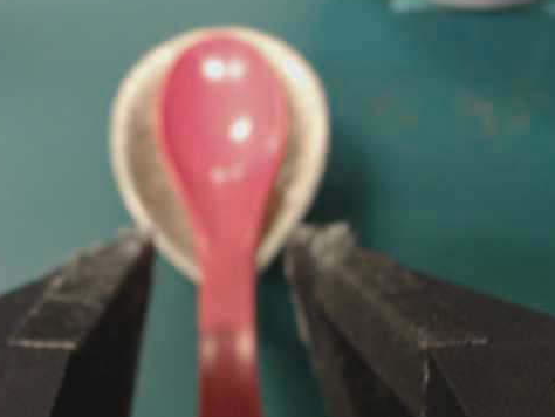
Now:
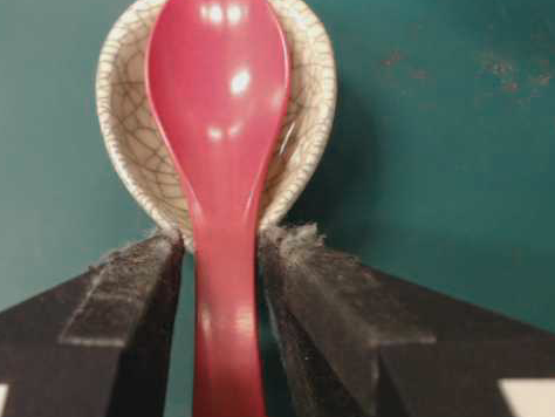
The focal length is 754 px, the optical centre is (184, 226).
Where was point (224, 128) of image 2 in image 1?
[227, 169]
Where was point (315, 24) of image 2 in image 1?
[309, 77]
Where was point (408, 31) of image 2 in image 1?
[397, 78]
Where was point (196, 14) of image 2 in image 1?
[201, 71]
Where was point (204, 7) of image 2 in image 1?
[208, 65]
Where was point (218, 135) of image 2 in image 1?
[221, 175]
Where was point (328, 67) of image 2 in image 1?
[321, 115]
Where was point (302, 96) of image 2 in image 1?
[298, 141]
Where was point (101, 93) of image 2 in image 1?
[117, 140]
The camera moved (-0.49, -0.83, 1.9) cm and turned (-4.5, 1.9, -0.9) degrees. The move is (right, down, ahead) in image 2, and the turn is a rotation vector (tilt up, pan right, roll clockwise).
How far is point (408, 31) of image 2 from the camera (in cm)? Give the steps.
Same point in image 1: (397, 78)
Lens distortion: small
With the camera's turn undone = (397, 78) rotated by (4.5, -1.9, 0.9) degrees = (377, 20)
Parallax in x = 377 - 408 = -31 px
Pixels from centre = 377 - 184 = 193 px
Depth = (focal length · move right - pixels from centre · move ahead) / parallax = (754 · (-0.49) - 193 · 1.9) / (-31) = (-369.46 - 366.7) / (-31) = -736.16 / (-31) = 23.7 cm
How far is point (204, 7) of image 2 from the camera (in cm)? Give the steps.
Same point in image 1: (208, 65)
Lens distortion: small
With the camera's turn undone = (208, 65) rotated by (4.5, -1.9, 0.9) degrees = (186, 2)
Parallax in x = 186 - 204 = -18 px
Pixels from centre = 186 - 184 = 2 px
Depth = (focal length · move right - pixels from centre · move ahead) / parallax = (754 · (-0.49) - 2 · 1.9) / (-18) = (-369.46 - 3.8) / (-18) = -373.26 / (-18) = 20.7 cm
